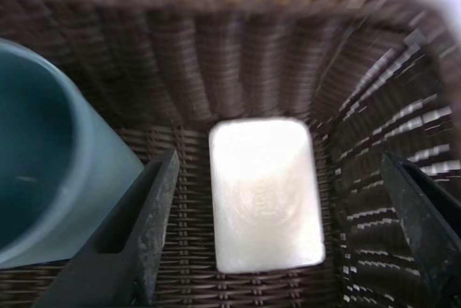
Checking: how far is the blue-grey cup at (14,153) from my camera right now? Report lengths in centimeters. 14.3 centimeters
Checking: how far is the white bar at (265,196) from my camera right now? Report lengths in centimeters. 17.2 centimeters
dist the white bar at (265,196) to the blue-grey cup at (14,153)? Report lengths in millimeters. 126 millimeters
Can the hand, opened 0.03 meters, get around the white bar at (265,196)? No
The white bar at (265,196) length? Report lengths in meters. 0.087 meters
